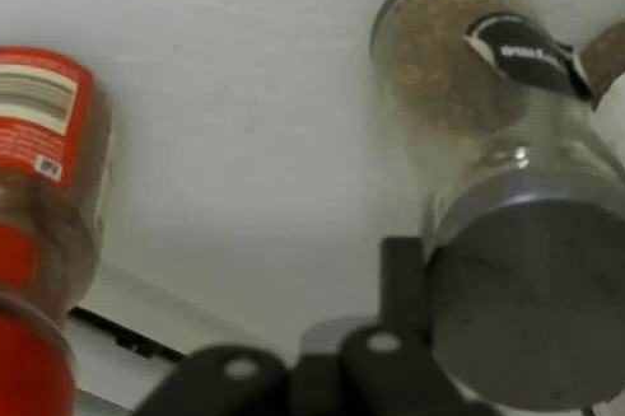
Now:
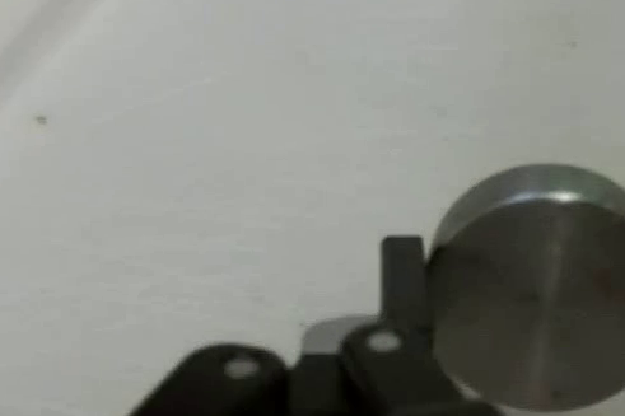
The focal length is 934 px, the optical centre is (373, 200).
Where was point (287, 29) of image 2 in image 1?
out of view
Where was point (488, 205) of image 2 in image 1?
moved
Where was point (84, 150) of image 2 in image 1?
out of view
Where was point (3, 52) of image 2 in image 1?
out of view
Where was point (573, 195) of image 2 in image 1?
moved
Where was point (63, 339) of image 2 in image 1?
out of view
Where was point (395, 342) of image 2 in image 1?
on the gripper
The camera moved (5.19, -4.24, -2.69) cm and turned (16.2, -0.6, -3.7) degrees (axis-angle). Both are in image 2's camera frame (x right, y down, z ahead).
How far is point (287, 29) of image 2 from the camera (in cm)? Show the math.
Same point in image 1: out of view, so can't triangulate
Depth by eye ≈ 22.1 cm
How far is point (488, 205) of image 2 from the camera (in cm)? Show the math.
Same point in image 1: it moved, so can't triangulate
Depth by eye ≈ 15.6 cm
